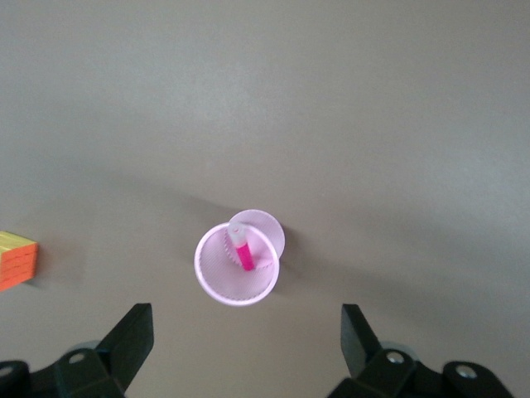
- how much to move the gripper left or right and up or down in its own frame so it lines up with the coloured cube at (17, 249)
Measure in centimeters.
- Move the gripper 34.0 cm left and 2.8 cm down.
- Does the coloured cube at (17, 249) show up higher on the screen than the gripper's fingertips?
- Yes.
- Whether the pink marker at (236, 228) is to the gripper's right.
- No.
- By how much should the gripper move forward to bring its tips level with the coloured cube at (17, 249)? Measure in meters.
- I'd say 0.280 m.
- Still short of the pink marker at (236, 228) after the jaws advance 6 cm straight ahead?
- Yes.
